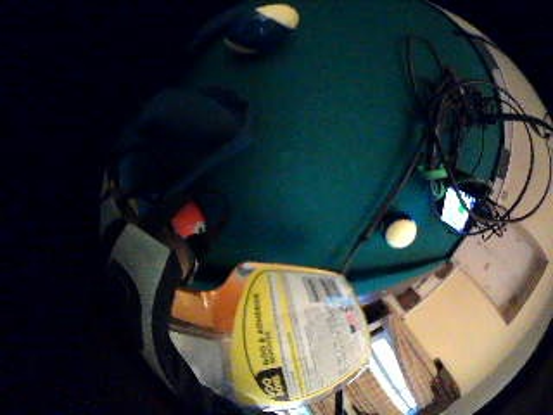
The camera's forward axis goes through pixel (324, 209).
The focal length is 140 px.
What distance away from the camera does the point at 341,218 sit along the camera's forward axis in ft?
0.58

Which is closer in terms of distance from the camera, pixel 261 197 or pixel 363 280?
pixel 261 197

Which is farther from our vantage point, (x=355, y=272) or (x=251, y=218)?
(x=355, y=272)

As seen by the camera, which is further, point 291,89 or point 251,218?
point 251,218

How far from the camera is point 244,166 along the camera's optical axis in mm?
117

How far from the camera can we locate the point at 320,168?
14.3cm

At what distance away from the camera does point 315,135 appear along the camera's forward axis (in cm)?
12.6

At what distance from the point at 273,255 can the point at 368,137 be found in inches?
7.26

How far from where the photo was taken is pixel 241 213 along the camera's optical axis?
0.440 feet

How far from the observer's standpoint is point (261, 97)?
0.310ft

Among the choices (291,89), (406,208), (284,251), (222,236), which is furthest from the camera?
(406,208)

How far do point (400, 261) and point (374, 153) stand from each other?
0.27 meters

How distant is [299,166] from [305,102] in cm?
6.5

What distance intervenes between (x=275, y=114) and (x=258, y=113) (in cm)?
1.7

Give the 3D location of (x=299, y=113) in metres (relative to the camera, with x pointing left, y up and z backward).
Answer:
(0.023, 0.090, -0.111)

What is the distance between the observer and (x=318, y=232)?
176mm

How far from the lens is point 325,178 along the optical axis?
15.0 centimetres

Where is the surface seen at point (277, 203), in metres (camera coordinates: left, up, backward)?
(0.049, 0.006, -0.144)

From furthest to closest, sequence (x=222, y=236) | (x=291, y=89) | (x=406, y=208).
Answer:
(x=406, y=208), (x=222, y=236), (x=291, y=89)

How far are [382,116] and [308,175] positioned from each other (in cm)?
11.6

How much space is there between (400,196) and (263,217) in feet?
0.64

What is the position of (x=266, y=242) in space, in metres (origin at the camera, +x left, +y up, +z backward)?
(0.069, -0.040, -0.158)

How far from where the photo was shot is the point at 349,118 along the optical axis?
0.420 ft
